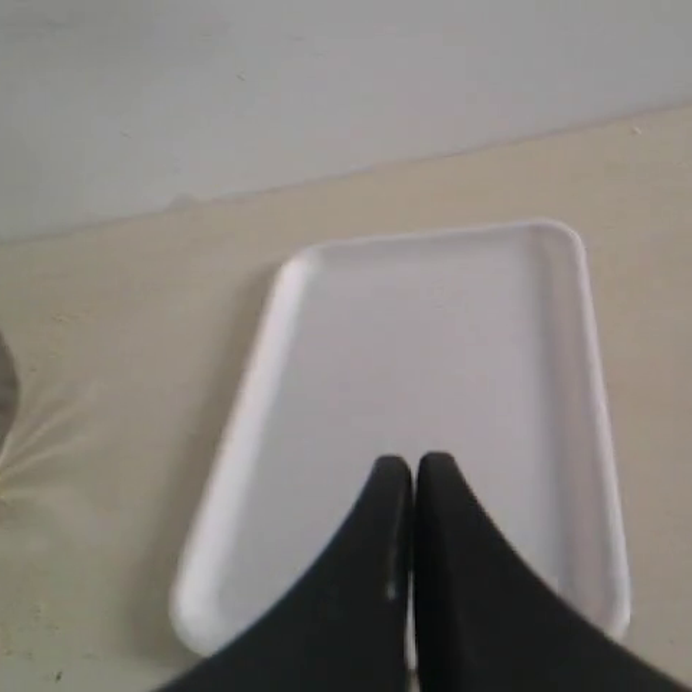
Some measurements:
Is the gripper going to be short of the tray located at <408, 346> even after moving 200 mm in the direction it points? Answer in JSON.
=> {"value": true}
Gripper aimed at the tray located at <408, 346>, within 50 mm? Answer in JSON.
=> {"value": false}
